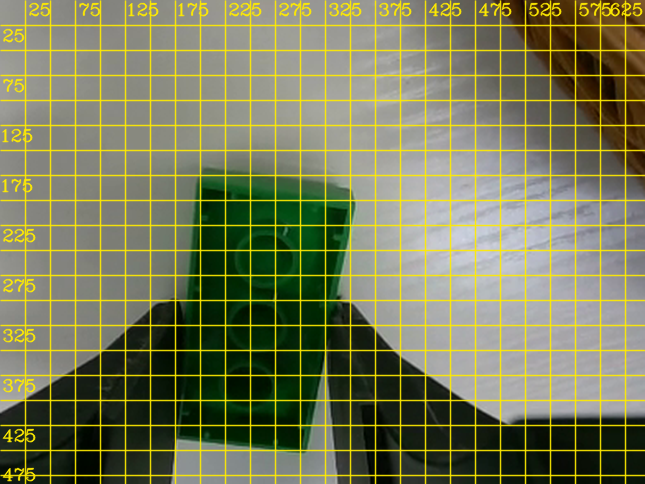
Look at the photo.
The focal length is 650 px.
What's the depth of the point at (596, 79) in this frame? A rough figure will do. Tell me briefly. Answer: It's roughly 12 cm from the lens.
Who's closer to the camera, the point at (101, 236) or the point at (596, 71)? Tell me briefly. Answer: The point at (596, 71) sits closer.
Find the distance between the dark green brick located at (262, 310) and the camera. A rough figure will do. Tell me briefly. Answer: Depth: 14 cm.
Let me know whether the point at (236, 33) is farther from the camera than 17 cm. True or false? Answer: False
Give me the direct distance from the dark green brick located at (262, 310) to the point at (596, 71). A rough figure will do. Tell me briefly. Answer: Somewhere around 8 cm.
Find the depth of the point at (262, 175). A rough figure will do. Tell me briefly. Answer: 14 cm.
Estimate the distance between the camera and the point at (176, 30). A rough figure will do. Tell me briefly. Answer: It's 13 cm away.
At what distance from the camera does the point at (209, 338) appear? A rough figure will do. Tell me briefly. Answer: Roughly 14 cm.
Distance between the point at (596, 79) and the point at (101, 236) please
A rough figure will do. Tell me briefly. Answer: Estimated: 10 cm.
